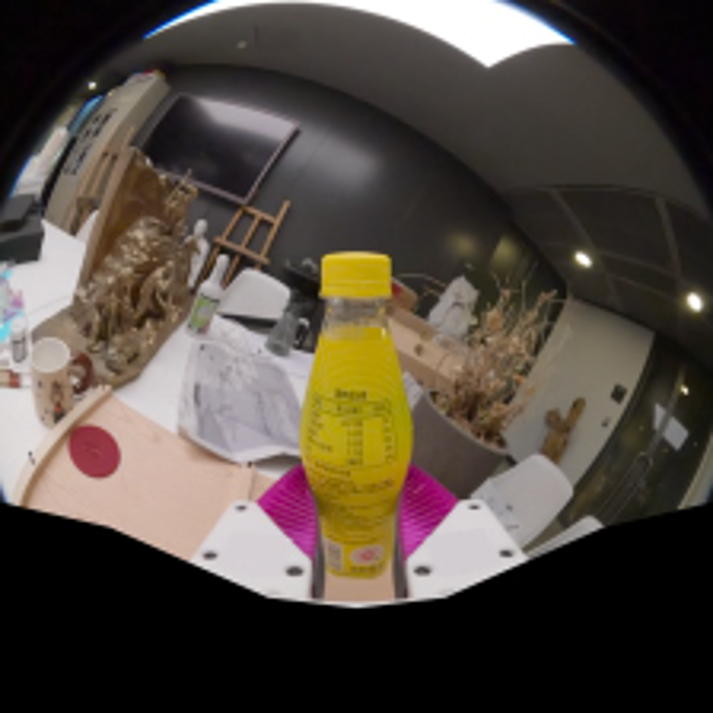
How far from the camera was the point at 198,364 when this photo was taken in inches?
21.28

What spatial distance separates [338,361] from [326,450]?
0.120ft

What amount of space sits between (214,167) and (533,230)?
137.08 inches

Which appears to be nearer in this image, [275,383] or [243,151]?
[275,383]

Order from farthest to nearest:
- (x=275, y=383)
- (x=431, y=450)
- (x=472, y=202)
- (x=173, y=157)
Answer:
(x=472, y=202) → (x=173, y=157) → (x=275, y=383) → (x=431, y=450)

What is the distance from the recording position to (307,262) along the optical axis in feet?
6.128

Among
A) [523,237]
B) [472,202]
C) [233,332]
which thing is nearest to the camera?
[233,332]

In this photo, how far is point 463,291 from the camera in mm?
2224

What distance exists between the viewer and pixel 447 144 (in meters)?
2.025

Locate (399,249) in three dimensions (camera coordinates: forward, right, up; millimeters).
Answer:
(2391, 386, 961)

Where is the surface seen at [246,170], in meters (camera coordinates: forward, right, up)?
(1.783, -0.913, 1.532)

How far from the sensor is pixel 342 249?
228.7 cm

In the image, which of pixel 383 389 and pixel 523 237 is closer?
pixel 383 389

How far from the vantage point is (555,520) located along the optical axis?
7.556 ft

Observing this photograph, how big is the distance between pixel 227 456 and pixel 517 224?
3.720m

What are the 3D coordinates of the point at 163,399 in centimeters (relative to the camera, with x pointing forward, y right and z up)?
(40.4, -34.5, -7.8)

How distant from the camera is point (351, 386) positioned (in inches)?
4.11

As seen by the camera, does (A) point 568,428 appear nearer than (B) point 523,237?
Yes

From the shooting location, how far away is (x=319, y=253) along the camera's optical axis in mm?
2253

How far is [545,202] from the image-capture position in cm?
193.8

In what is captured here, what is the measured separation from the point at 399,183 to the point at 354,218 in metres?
0.562

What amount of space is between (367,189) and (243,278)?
138.9cm

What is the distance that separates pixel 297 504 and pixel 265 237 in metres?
2.391
